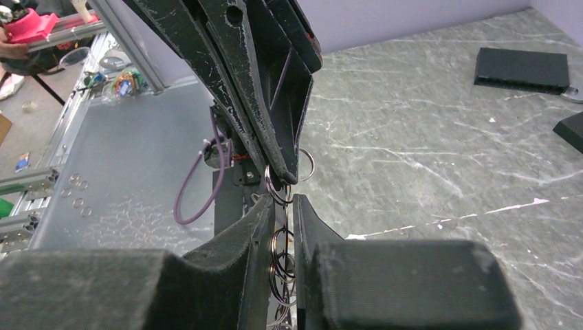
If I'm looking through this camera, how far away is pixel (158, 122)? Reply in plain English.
The depth of pixel (158, 122) is 73.1 cm.

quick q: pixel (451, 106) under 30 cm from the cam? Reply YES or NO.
NO

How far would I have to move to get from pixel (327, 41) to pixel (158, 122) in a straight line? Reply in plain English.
The segment joining pixel (327, 41) and pixel (158, 122) has a length of 47.7 cm.

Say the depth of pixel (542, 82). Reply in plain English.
The camera depth at pixel (542, 82) is 57.9 cm.

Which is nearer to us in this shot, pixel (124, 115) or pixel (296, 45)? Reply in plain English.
Checking pixel (124, 115) against pixel (296, 45), the one with less depth is pixel (296, 45).

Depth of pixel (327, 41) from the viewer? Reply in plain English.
From where the picture was taken, pixel (327, 41) is about 78.0 cm away.

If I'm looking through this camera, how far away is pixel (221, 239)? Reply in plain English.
The camera sees pixel (221, 239) at a depth of 8.8 cm.

